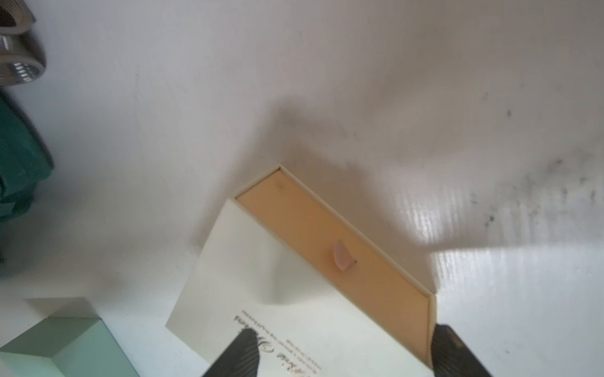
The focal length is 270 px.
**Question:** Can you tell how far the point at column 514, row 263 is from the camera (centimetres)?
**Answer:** 9.7cm.

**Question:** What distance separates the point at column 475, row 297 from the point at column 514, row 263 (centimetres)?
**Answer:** 2.2cm.

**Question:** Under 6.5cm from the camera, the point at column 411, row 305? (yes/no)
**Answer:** No.

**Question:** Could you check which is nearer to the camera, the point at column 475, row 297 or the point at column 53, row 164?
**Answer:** The point at column 475, row 297.

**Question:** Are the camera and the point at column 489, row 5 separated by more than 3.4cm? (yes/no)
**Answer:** Yes.

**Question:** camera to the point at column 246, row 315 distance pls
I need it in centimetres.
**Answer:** 11.3cm.

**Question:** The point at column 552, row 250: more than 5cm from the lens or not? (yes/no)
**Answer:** Yes.

